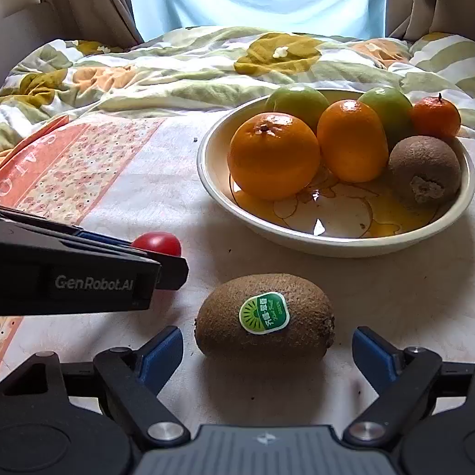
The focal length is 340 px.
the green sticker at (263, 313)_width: 21 mm
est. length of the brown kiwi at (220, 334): 63 mm
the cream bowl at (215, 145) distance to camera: 250 mm
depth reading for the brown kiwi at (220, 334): 147 mm
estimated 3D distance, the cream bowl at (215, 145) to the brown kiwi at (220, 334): 157 mm
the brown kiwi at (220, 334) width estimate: 40 mm
